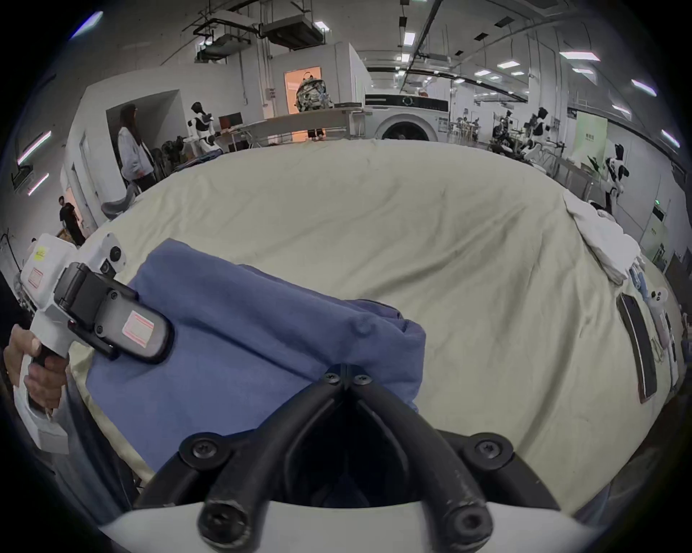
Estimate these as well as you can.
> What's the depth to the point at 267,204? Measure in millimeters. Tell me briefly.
The point at 267,204 sits 292mm from the camera.
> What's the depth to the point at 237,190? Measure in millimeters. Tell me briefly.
The point at 237,190 sits 362mm from the camera.
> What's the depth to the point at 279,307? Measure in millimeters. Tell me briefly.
The point at 279,307 sits 169mm from the camera.
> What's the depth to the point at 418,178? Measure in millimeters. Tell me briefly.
The point at 418,178 sits 334mm from the camera.
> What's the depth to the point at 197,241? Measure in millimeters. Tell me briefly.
The point at 197,241 sits 238mm from the camera.
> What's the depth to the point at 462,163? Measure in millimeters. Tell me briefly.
The point at 462,163 sits 431mm from the camera.
